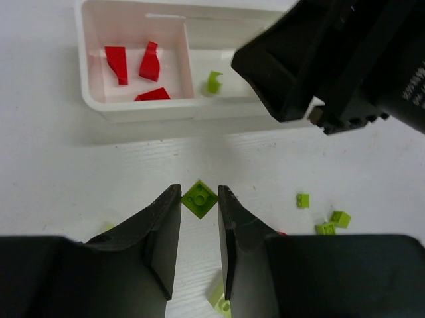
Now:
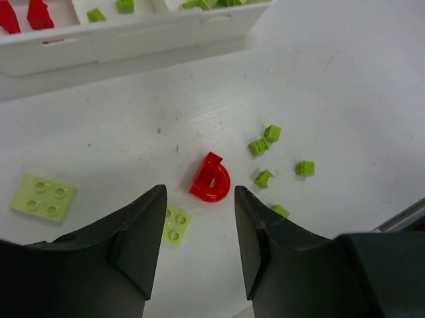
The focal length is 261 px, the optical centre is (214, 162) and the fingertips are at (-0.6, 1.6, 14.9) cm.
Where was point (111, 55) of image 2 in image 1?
[207, 116]
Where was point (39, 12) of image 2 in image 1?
[151, 67]
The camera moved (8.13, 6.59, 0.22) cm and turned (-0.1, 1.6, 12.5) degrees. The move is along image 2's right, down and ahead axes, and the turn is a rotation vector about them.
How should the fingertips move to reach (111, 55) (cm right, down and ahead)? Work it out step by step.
Same point in image 1: (207, 116)
Lens distortion: small
With the camera's turn undone = (207, 116) rotated by (0.1, -1.6, -12.5) degrees = (190, 119)
Shift in x = 190 - 111 = 79 px
Pixels from centre = 190 - 214 = -24 px
Depth = (focal length · move right - pixels from centre · move ahead) / shift = (261 · 8.13 - (-24) · 0.22) / 79 = (2121.93 - (-5.28)) / 79 = 2127.21 / 79 = 26.9 cm
Right of the camera ≈ -10.8 cm
Down from the camera ≈ -11.2 cm
From the fingertips = (right, down, depth) - fingertips = (-10.8, -11.2, 26.9) - (-0.6, 1.6, 14.9) = (-10.2, -12.8, 12.0) cm
Between the fingers? no
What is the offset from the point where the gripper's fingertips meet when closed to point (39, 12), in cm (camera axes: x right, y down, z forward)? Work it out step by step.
Same point in image 1: (151, 67)
Lens distortion: small
With the camera's turn undone = (151, 67) rotated by (0.1, -1.6, -12.5) degrees = (124, 83)
Shift in x = 124 - 39 = 85 px
Pixels from centre = 124 - 214 = -90 px
Depth = (focal length · move right - pixels from centre · move ahead) / shift = (261 · 8.13 - (-90) · 0.22) / 85 = (2121.93 - (-19.8)) / 85 = 2141.73 / 85 = 25.2 cm
Right of the camera ≈ -17.1 cm
Down from the camera ≈ -14.7 cm
From the fingertips = (right, down, depth) - fingertips = (-17.1, -14.7, 25.2) - (-0.6, 1.6, 14.9) = (-16.5, -16.3, 10.3) cm
Between the fingers? no
